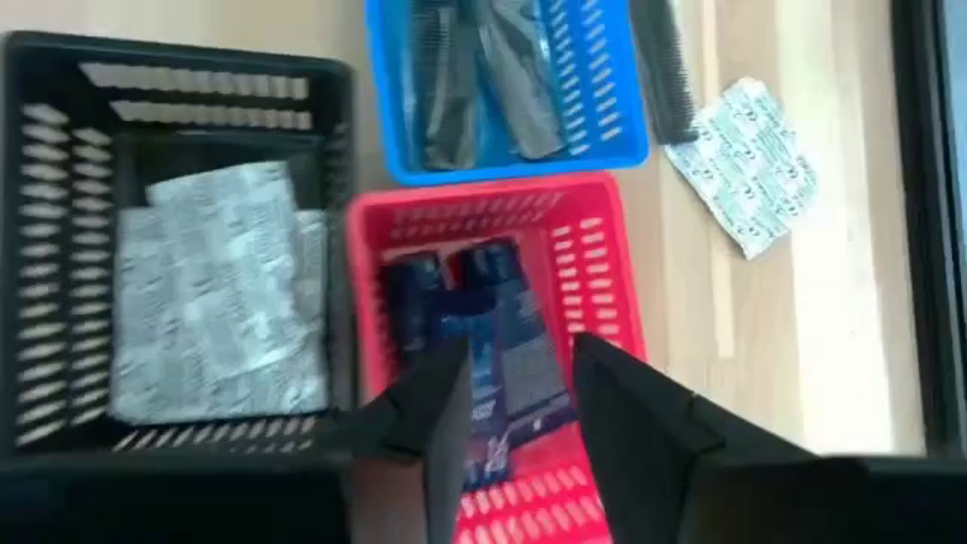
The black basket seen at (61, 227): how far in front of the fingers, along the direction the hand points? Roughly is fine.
Around 0.07 m

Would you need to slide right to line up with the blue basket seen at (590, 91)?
Yes

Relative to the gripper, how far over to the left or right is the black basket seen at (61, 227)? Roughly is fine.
Left 0.16 m

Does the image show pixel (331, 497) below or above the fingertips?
Below

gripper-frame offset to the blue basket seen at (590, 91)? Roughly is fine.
Right 0.04 m, up 0.05 m, forward 0.16 m

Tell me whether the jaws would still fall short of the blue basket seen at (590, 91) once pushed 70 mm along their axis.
Yes

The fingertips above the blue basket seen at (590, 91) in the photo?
No

